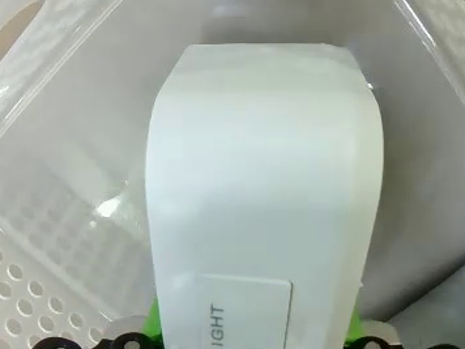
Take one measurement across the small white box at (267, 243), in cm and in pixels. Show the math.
Physical size ≈ 4.3 cm
Edges: (152, 243), (368, 243)
Size in pixels = 368 - 152 = 216 px
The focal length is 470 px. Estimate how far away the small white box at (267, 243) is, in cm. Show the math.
Depth = focal length * physical size / size in pixels = 470 * 4.3 / 216 = 9.4 cm
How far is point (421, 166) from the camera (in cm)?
16.9
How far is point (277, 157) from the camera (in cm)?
8.4
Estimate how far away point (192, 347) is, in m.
0.11
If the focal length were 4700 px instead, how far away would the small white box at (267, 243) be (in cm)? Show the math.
Depth = focal length * physical size / size in pixels = 4700 * 4.3 / 216 = 93.6 cm
